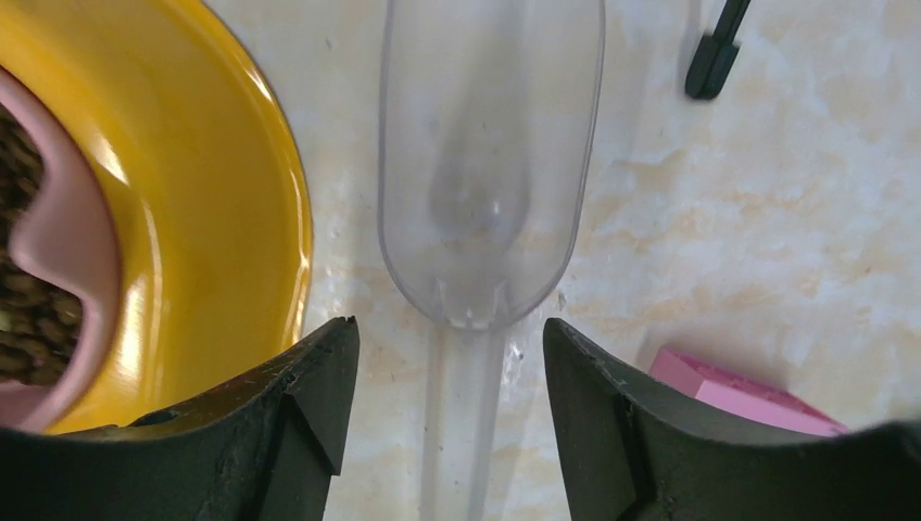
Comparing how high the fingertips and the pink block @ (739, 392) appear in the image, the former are higher.
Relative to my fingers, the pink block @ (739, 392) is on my right.
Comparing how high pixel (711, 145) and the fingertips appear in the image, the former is higher.
